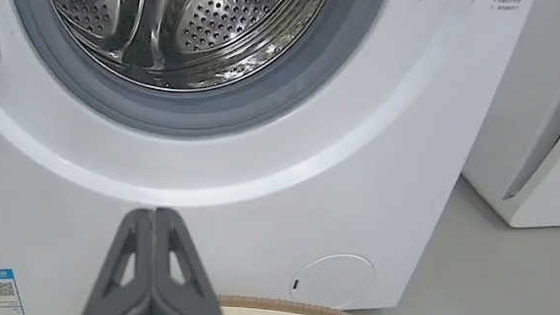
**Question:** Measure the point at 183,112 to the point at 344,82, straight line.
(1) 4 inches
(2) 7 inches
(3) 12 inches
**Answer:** (2)

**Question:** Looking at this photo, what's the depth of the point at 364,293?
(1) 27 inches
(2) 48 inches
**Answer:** (1)

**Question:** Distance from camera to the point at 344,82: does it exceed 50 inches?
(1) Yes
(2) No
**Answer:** (2)

